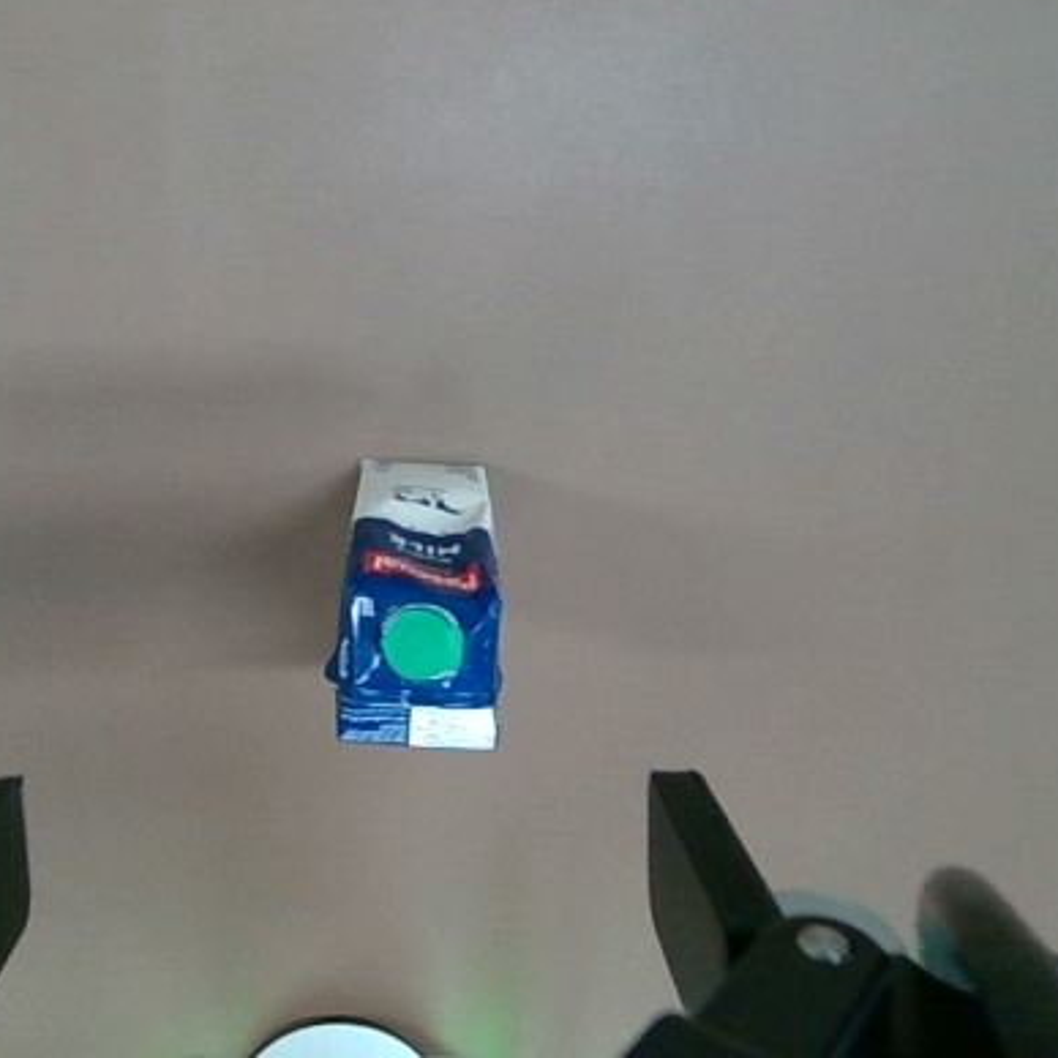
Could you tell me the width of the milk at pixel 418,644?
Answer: About 0.071m
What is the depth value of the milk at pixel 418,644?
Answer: About 0.456m
